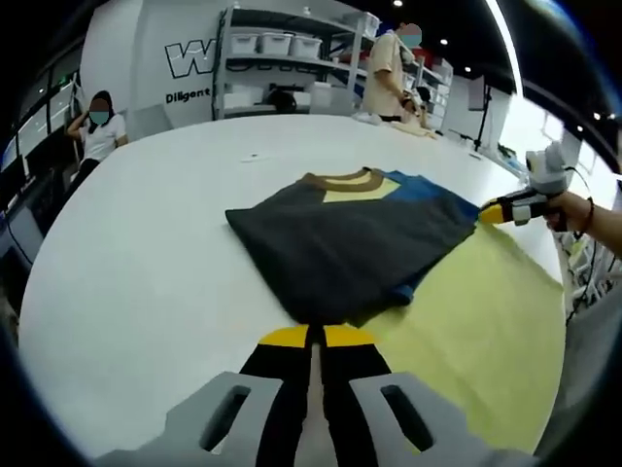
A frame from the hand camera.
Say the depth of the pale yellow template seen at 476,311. About 13.4 cm.
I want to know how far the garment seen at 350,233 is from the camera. About 18.4 cm.
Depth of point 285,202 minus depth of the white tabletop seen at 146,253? About 7.8 cm.
